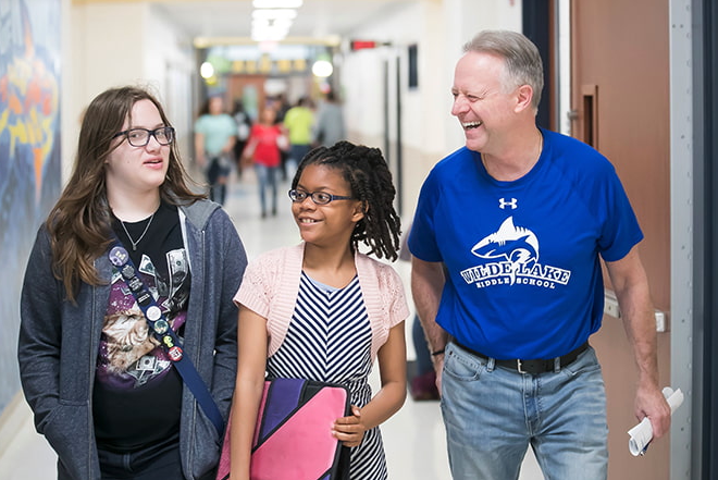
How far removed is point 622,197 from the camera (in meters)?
2.28

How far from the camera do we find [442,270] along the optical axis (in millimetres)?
2651

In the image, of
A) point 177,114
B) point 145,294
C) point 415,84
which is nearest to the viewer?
point 145,294

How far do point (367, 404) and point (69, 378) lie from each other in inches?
26.0

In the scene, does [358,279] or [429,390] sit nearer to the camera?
[358,279]

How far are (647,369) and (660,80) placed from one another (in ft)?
3.64

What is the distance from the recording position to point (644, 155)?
3.26 metres

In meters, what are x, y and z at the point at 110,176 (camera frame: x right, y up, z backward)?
(-0.57, 0.14, -2.25)

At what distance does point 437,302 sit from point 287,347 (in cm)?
55

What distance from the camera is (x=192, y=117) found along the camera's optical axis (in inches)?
1110

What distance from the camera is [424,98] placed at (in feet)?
44.2

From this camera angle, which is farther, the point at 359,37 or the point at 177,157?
the point at 359,37

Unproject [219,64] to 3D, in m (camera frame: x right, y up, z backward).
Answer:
(-3.50, 4.38, -24.74)

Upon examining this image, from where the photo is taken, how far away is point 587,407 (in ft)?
7.51

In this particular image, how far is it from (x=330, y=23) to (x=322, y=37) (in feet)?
14.5

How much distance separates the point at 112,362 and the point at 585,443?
1088 mm

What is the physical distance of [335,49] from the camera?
32.2 metres

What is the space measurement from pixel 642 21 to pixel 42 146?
12.6 ft

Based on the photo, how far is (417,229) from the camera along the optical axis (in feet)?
8.24

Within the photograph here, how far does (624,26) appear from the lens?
340 centimetres

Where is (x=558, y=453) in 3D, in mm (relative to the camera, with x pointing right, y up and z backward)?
(466, -498, -2300)

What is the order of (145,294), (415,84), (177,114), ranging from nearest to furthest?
(145,294)
(415,84)
(177,114)

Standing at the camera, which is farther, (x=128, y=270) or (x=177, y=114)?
(x=177, y=114)
